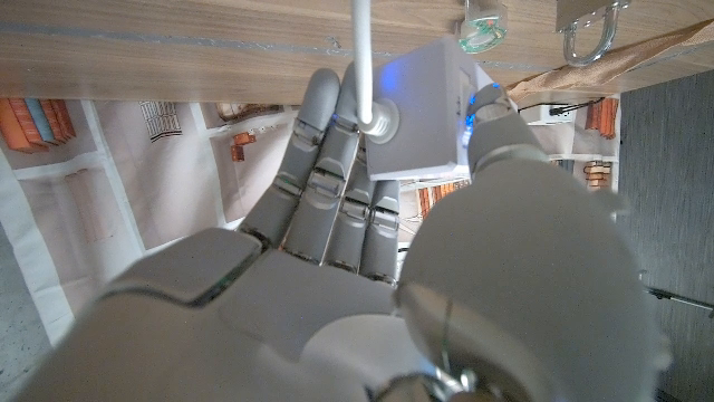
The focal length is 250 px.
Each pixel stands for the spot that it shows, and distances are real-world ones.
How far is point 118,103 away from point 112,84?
0.11 m

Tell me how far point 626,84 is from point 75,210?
1.24m

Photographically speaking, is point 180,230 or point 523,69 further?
point 180,230

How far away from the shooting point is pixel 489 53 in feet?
1.26

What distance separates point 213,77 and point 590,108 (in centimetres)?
107.5

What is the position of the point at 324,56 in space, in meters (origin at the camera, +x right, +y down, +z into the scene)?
(-0.054, -0.205, 0.359)

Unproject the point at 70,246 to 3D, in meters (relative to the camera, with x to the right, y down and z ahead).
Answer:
(-0.588, 0.069, 0.502)

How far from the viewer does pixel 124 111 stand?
49.3 centimetres

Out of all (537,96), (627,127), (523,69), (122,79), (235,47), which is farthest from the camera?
(627,127)

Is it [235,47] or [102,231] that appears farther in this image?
[102,231]

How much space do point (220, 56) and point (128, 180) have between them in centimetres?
35.9

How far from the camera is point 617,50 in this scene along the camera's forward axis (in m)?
0.40

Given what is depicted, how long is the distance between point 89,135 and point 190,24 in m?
0.41

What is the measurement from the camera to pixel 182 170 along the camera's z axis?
53.9 centimetres

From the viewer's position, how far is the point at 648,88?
4.633 ft

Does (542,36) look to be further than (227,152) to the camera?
No

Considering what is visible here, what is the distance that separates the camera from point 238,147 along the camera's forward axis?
0.56 m

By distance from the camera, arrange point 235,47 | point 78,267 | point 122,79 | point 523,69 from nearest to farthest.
point 235,47 → point 122,79 → point 523,69 → point 78,267

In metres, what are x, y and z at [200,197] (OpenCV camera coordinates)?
(-0.361, -0.026, 0.556)

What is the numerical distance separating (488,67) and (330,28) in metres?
0.30

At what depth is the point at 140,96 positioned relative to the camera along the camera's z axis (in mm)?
468

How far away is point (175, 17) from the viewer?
0.25 meters

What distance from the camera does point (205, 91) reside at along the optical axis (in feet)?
1.51
